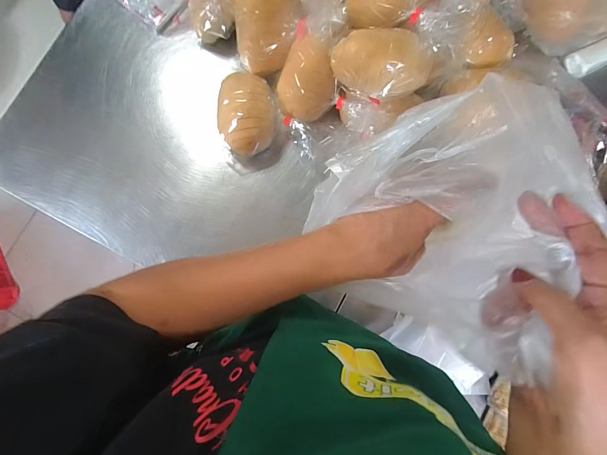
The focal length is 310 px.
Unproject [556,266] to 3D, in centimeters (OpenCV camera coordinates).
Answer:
(17.8, 2.7, 21.9)

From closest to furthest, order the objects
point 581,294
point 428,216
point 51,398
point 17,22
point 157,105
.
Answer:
point 51,398, point 581,294, point 428,216, point 157,105, point 17,22

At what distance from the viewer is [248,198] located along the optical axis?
485mm

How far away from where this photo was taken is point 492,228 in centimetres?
26.7

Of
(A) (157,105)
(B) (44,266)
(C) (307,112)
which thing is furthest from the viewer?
(B) (44,266)

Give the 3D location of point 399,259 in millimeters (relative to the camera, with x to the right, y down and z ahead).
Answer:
(86, 29, 280)

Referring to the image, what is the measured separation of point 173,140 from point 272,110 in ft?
0.556

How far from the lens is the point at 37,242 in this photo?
1.186 meters

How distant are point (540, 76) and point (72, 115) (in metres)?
0.755

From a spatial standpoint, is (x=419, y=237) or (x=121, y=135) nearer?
(x=419, y=237)

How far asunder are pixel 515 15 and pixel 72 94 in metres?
0.710

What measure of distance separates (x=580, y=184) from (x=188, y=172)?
18.57 inches

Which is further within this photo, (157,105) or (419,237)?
(157,105)

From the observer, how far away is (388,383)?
0.767ft

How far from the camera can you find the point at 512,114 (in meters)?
0.226

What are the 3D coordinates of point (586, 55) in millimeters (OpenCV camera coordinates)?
(443, -269, 487)

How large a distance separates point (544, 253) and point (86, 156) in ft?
1.990

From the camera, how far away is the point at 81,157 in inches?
19.72

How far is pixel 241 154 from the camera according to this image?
1.512 ft

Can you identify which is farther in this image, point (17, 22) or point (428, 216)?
point (17, 22)

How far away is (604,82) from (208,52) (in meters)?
0.668

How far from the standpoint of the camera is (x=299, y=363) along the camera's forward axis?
8.60 inches

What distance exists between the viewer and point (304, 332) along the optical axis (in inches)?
10.38
